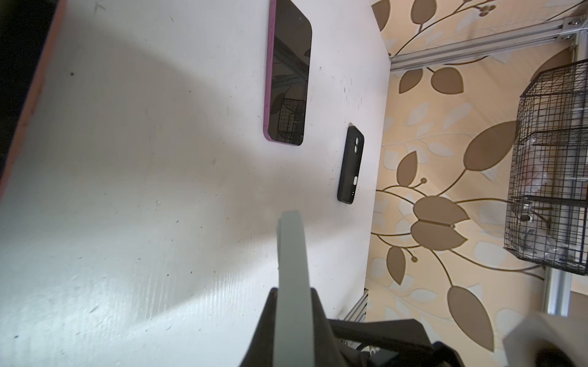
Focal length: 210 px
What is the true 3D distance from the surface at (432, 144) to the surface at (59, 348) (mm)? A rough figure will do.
794mm
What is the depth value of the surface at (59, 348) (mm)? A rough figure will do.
117mm
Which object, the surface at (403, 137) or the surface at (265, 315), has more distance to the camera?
The surface at (403, 137)
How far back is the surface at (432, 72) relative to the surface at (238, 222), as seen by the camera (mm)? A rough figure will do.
435mm
